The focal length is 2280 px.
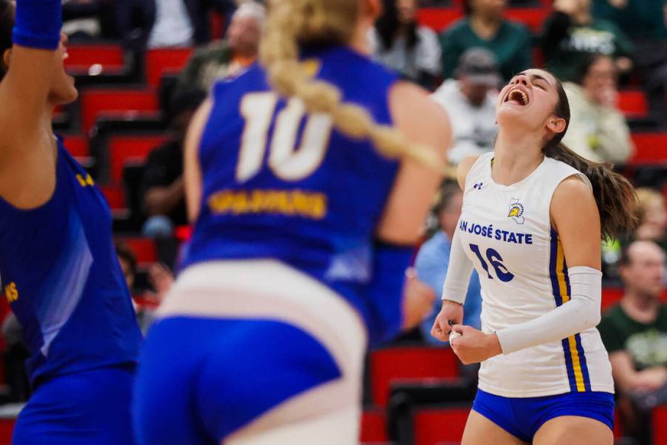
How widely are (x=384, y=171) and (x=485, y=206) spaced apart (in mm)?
2956

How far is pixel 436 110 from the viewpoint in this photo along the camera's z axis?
418 cm

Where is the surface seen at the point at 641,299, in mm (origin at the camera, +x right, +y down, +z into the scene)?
(1718, 428, 12684)

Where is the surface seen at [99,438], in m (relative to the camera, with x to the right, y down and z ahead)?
(-0.54, 0.50, 5.28)

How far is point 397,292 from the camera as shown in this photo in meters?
4.22

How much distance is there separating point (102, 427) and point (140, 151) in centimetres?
978

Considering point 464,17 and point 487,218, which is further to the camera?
point 464,17

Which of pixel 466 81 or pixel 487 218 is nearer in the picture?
pixel 487 218

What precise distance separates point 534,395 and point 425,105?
281 centimetres

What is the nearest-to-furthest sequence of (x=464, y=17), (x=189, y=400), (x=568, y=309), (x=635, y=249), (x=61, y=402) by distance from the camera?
(x=189, y=400), (x=61, y=402), (x=568, y=309), (x=635, y=249), (x=464, y=17)

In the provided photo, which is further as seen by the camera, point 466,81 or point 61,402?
point 466,81

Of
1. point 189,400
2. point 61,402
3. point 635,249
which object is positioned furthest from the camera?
point 635,249

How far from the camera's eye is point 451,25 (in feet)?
57.9

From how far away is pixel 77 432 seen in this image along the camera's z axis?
5.26 meters

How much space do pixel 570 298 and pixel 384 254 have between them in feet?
8.21

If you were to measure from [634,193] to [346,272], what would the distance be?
309 centimetres

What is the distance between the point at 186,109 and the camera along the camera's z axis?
13.9 m

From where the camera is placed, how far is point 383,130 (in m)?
4.04

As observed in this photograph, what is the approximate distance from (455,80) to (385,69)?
39.3 ft

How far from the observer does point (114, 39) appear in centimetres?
1755

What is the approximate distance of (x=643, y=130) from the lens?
17342 mm

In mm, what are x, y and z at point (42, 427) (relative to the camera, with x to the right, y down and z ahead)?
(-675, 476, 5279)

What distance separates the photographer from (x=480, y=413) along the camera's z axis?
23.2 ft
